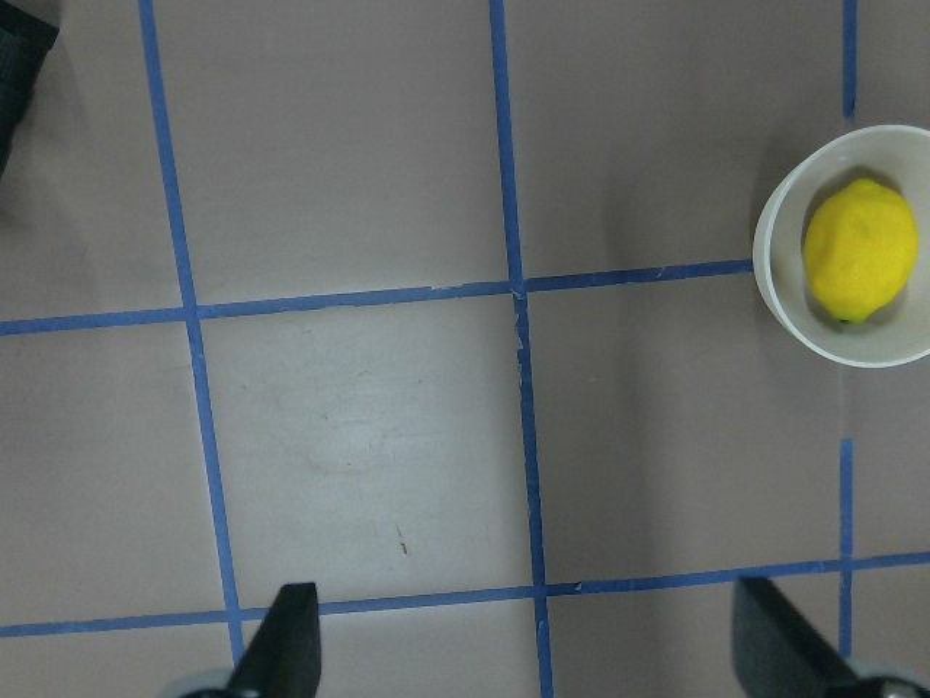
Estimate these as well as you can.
The horizontal offset in the image from the tool tip to the bowl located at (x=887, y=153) is 10 inches right.
The side offset from the fingertips to the lemon works out to 9 inches right.
Looking through the wrist camera, the vertical separation between the gripper's forward line and the bowl is 6 inches up.
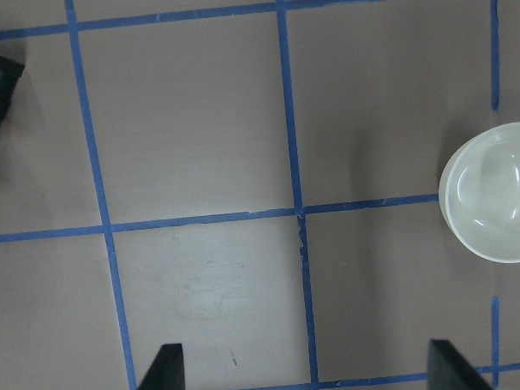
The horizontal offset in the image from the tool tip to the bowl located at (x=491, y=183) is 10 inches right.
Looking through the wrist camera, the vertical separation between the gripper's forward line and the bowl is 2 inches up.
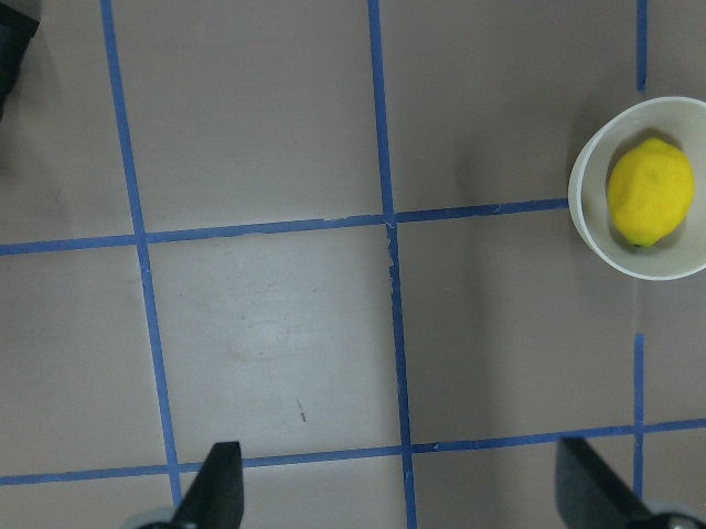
The horizontal offset in the image from the tool tip to the bowl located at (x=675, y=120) is 10 inches right.
Looking through the wrist camera, the vertical separation between the gripper's forward line and the bowl is 6 inches up.
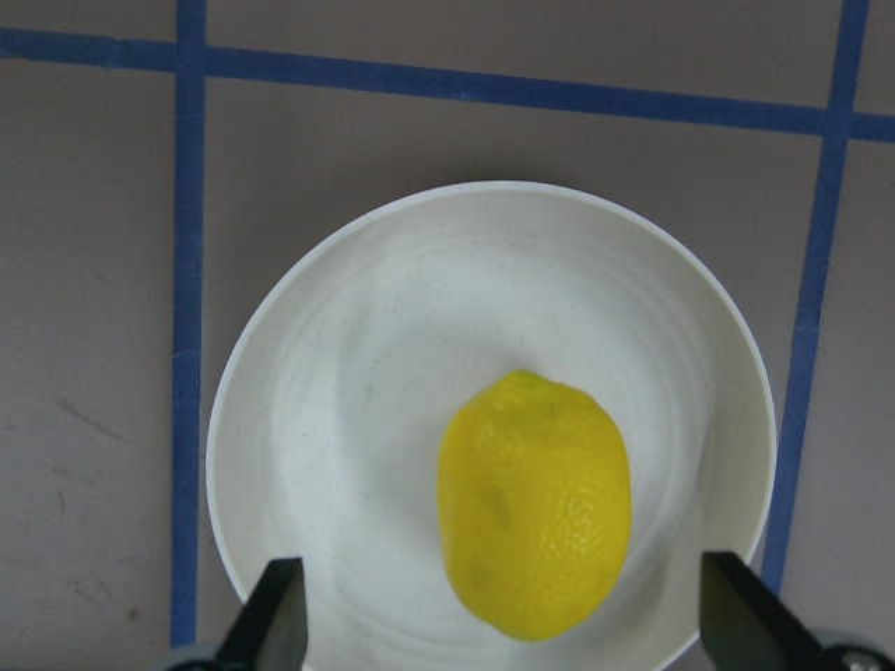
Looking through the wrist camera, the vertical separation between the gripper's forward line and the bowl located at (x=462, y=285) is 3 inches up.
